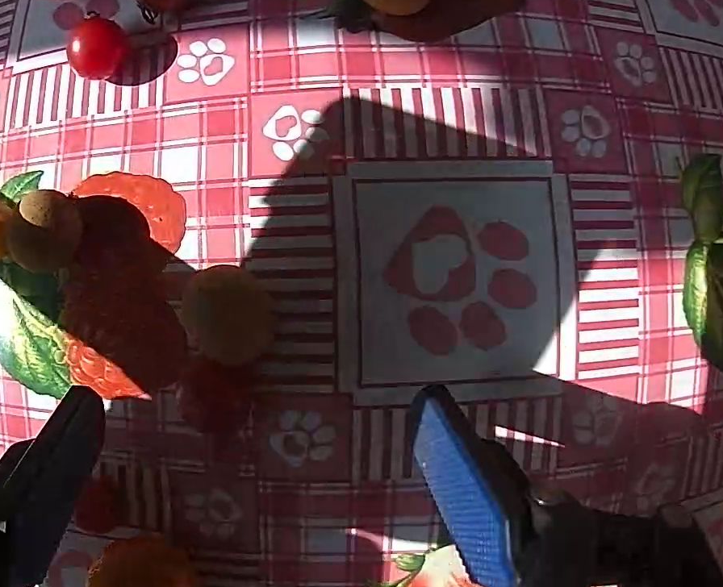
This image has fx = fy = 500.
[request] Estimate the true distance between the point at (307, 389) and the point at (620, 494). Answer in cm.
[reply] ~11.9 centimetres.
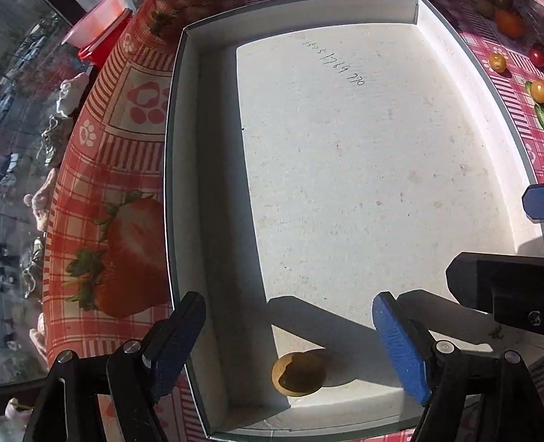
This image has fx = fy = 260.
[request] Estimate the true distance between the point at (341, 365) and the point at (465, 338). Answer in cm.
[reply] ~7.9 centimetres.
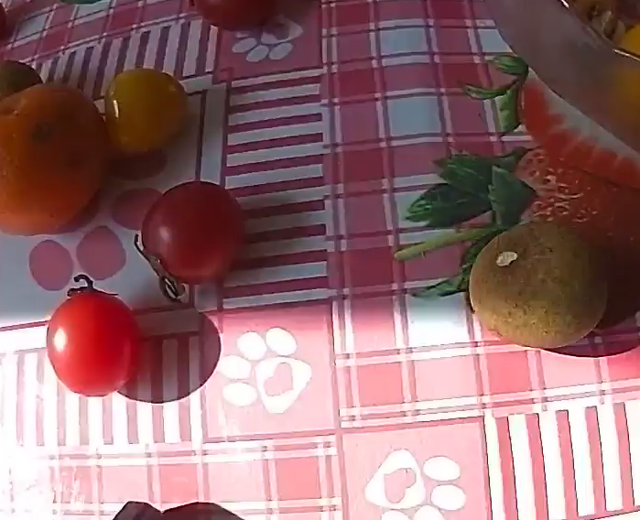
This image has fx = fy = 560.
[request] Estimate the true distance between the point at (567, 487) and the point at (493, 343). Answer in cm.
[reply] ~3.4 centimetres.
